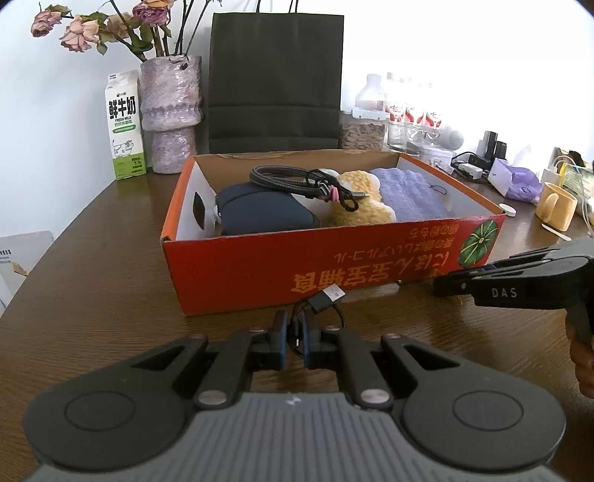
(1) Could you estimate how far the spot at (318, 230) is from the camera in cm?
Solution: ~18.6 cm.
(2) the spot at (325, 184) vs the spot at (333, 288), which is further away
Solution: The spot at (325, 184).
(3) Work out which of the spot at (208, 299) and the spot at (333, 192) is closer to the camera.
Solution: The spot at (208, 299).
(4) Let me know the depth of the spot at (488, 318). Answer in cm.
Solution: ~20.9 cm.
(5) What's the depth of the spot at (513, 330) in this frame in cm?
Solution: ~19.4 cm.
(6) I want to know how far the spot at (208, 299) is from the spot at (318, 230). Answer in cm.
Solution: ~9.7 cm.
